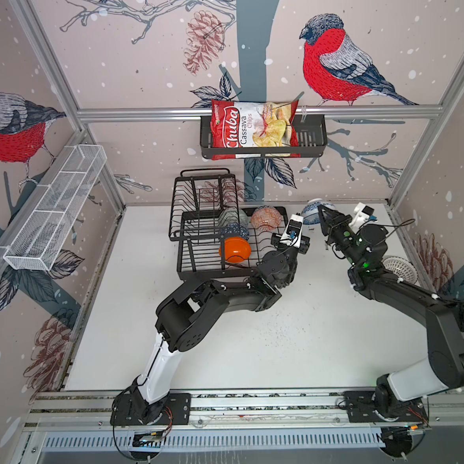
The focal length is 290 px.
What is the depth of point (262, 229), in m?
1.137
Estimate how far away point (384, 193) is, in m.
1.265
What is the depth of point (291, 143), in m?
0.924
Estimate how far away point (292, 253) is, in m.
0.750
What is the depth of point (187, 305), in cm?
55.5
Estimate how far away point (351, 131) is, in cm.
105.3
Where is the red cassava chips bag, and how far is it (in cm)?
(234, 124), 90.5 cm
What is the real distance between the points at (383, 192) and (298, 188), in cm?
37.2
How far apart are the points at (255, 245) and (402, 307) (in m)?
0.574
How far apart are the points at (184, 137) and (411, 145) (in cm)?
85.6
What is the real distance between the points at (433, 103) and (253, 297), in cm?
90.0
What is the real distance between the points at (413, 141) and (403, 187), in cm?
20.6
